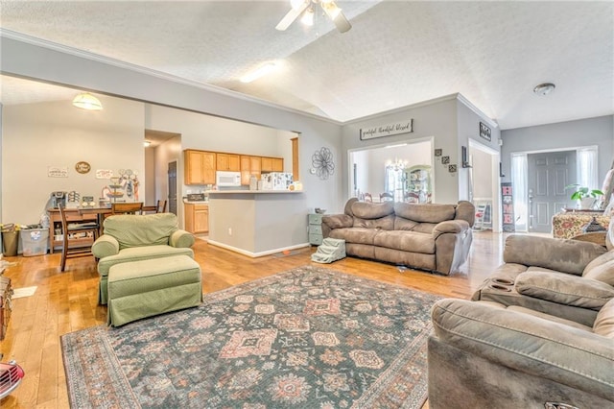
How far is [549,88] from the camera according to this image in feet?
15.4

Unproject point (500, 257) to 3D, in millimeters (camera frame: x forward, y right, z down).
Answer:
(4195, 3098, 853)

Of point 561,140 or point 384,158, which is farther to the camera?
point 384,158

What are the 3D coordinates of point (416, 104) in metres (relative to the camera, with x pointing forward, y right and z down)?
(4.75, 1.99, -1.82)

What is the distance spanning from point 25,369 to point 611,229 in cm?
381

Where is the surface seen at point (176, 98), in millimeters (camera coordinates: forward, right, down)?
(3482, -1742, -1410)

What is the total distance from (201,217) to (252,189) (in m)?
2.90

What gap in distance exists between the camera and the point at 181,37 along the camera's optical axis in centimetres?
314

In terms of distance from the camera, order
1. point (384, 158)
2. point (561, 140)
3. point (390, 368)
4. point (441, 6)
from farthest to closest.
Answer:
point (384, 158) → point (561, 140) → point (441, 6) → point (390, 368)

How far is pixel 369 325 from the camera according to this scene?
6.75 feet

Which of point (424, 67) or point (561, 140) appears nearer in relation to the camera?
point (424, 67)

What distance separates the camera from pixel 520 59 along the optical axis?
3979 mm

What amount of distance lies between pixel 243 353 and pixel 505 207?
24.8ft

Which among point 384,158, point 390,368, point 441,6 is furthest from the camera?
point 384,158

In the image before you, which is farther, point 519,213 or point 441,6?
point 519,213

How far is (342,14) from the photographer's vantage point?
265 centimetres

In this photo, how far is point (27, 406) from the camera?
1.31 meters

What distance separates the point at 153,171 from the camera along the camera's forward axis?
8773 millimetres

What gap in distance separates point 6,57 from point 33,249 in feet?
11.3

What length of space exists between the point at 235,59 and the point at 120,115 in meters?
3.46

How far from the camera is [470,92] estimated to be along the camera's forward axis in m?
4.92

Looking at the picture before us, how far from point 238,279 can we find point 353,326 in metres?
1.70

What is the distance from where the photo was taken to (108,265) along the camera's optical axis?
2.46 meters
